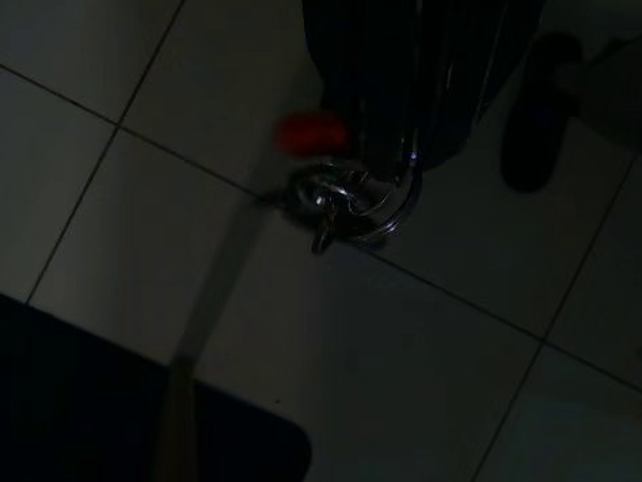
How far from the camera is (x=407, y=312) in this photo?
68.3cm

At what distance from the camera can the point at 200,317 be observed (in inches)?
26.78

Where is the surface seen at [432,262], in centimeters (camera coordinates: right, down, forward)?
(13.9, 2.7, 68.0)

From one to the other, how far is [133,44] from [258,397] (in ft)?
1.46

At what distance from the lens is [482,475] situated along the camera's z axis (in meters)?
0.70

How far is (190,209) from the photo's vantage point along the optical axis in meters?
0.68

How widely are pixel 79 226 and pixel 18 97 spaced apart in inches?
6.59

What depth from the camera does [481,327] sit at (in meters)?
0.68

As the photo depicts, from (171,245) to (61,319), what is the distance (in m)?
0.16

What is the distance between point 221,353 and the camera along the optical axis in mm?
691

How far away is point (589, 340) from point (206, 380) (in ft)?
1.55

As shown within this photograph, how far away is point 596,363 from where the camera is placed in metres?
0.66

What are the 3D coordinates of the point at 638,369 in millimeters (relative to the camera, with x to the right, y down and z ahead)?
(402, 164, 675)

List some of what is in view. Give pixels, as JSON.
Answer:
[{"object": "dark rug", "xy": [73, 429]}, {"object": "keys", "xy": [352, 190]}]

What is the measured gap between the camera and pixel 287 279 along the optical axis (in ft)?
2.25
